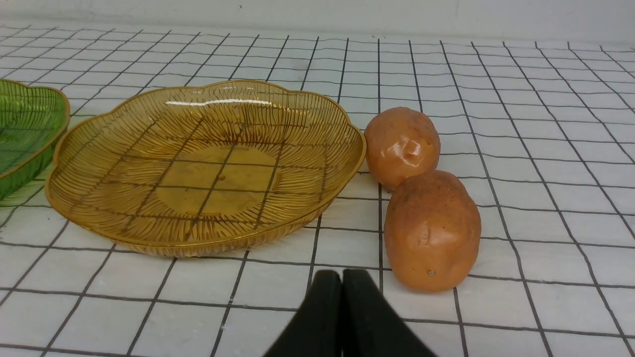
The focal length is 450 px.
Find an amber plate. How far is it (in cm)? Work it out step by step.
Location: (89, 223)
Edge pixels: (44, 188), (366, 151)
Size in pixels = √((366 - 44)² + (188 - 151)²) = 324 px
Actual size ≈ 24.3 cm
Depth = focal length × actual size / size in pixels = 450 × 24.3 / 324 = 33.8 cm
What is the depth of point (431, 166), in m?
0.363
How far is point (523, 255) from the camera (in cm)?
33.1
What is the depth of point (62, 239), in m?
0.341
